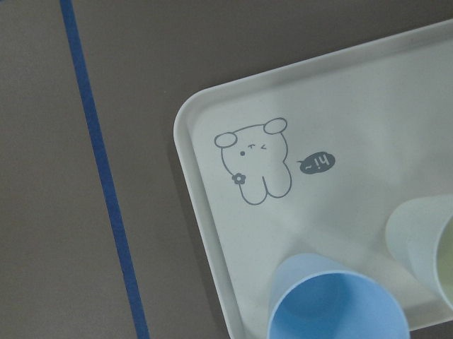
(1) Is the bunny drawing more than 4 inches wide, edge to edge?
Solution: Nope.
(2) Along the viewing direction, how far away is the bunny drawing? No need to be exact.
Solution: I'd say 10 inches.
